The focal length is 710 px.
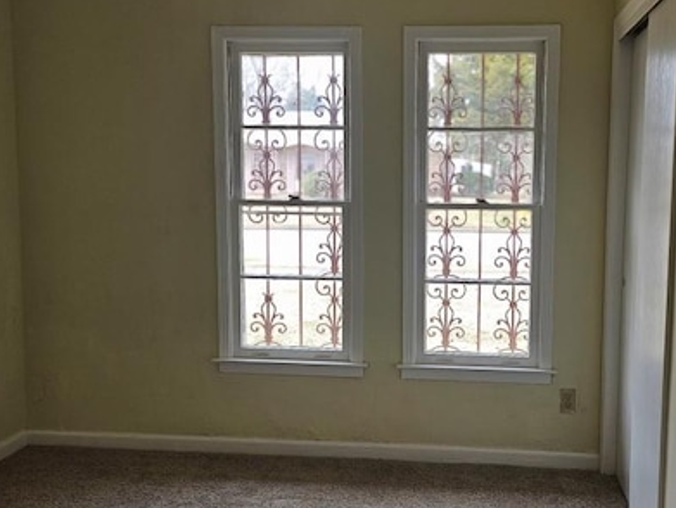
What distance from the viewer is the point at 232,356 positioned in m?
3.75

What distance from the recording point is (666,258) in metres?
2.11

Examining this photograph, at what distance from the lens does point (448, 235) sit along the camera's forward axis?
3.50 meters

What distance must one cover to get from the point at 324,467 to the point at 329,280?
0.93 m

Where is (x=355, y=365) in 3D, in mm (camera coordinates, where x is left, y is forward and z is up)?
(-92, 3612, -563)

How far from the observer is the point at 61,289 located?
12.8 feet

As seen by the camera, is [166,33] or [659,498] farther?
[166,33]

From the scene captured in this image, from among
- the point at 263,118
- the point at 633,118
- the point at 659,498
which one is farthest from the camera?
the point at 263,118

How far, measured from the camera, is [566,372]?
3411 millimetres

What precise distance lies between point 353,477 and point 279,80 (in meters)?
1.97

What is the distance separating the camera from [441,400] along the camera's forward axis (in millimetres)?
3558

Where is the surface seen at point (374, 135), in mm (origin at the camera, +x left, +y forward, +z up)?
(-181, 3475, 575)

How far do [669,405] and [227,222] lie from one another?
2.33 metres

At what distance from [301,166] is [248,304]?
2.53ft

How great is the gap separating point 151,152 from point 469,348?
73.6 inches

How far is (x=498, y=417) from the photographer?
11.5ft

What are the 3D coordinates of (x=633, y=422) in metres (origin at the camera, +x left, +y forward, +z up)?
(-1.16, 2.68, -0.66)

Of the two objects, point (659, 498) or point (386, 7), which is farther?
point (386, 7)

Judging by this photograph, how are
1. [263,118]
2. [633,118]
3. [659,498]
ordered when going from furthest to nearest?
[263,118]
[633,118]
[659,498]

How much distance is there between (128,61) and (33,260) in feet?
3.75

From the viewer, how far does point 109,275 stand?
383 centimetres

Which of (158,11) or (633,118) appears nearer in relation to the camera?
(633,118)

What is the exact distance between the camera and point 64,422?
3.97 metres
